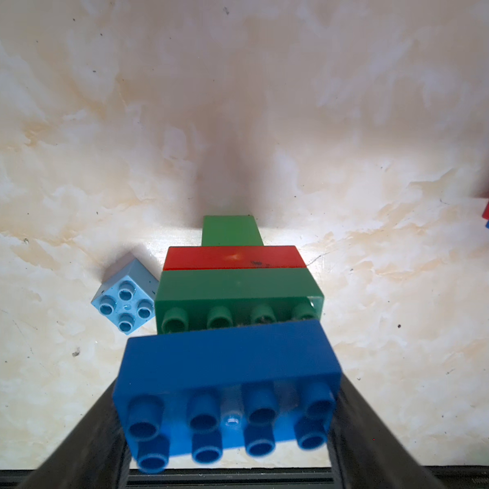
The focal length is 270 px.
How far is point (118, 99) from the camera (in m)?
0.143
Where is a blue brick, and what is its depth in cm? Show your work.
Pixel: (212, 391)
Edges: (117, 409), (340, 375)
Span in pixels = sqrt((340 - 117)**2 + (409 - 375)**2) = 226 px
Real span ~ 6.1 cm
Distance from the camera = focal length * real span / span in pixels = 270 * 6.1 / 226 = 7.3 cm
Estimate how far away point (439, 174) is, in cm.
16.9
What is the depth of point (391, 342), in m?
0.223
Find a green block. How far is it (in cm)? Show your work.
Pixel: (202, 299)
Edges: (155, 303), (318, 287)
Span in pixels = sqrt((318 - 155)**2 + (303 - 287)**2) = 164 px
Real span ~ 6.3 cm
Distance from the camera = focal length * real span / span in pixels = 270 * 6.3 / 164 = 10.4 cm
